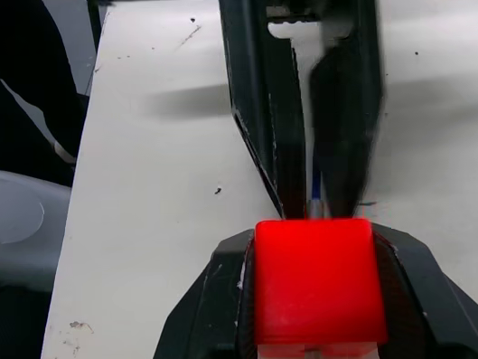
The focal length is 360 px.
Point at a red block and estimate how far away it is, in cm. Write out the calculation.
Position in the image: (318, 297)
Opposite edges: (255, 288), (379, 286)
Size in pixels = √((379 − 255)² + (288 − 286)²) = 124 px
Actual size ≈ 2.7 cm
Distance from the camera = focal length × actual size ÷ size in pixels = 360 × 2.7 ÷ 124 = 7.8 cm
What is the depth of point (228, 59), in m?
0.090
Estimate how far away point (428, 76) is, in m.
0.145
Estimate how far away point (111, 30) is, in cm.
17.3
